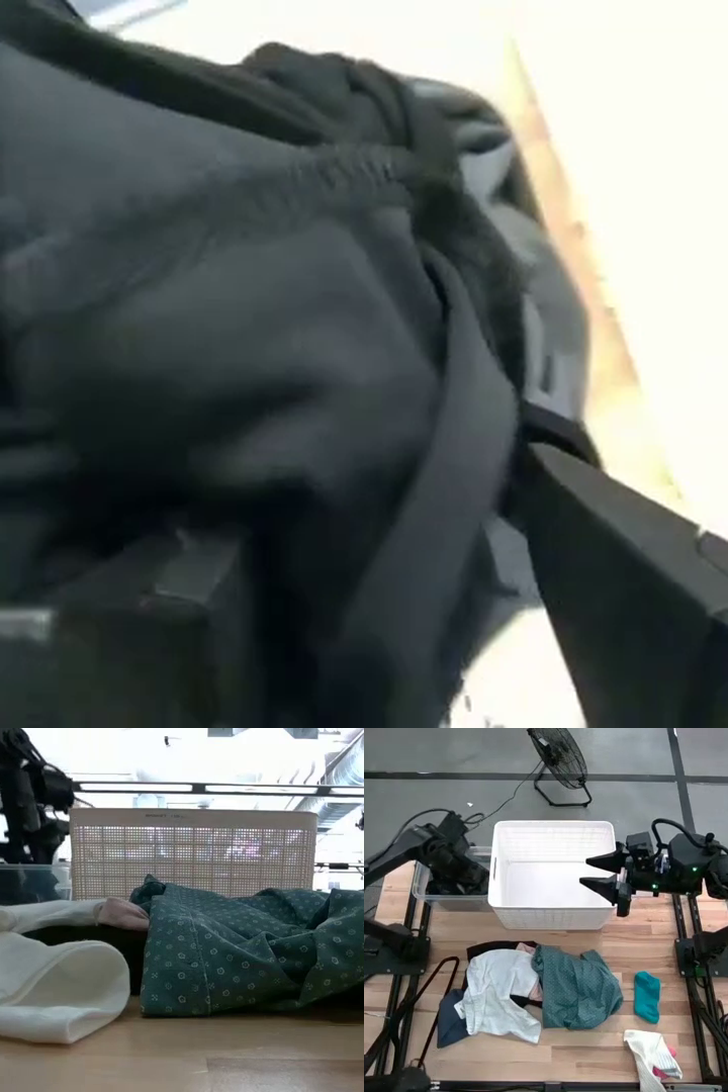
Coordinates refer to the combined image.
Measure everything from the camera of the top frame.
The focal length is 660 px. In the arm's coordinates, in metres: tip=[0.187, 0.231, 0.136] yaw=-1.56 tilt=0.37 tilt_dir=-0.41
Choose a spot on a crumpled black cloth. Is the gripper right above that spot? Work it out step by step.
Crumpled black cloth: at (211, 345)
Spot straight below the gripper: (415, 484)
Gap right in the image ≈ -0.031 m
Gap up in the image ≈ 0.022 m
Image right, in the arm's axes = (cos(yaw), sin(yaw)) = (cos(-1.56), sin(-1.56)) = (0.011, -1.000)
Image up, in the arm's axes = (-sin(yaw), cos(yaw)) = (1.000, 0.011)
Move = gap right × image right + gap up × image up = -0.031 × (0.011, -1.000) + 0.022 × (1.000, 0.011) = (0.022, 0.031) m
New position = tip + move = (0.187, 0.231) + (0.022, 0.031) = (0.209, 0.262) m
Distance to move = √(0.022² + 0.031²) = 0.038 m
Lined up (within 0.02 m)? 0.038 ≥ 0.02, so no
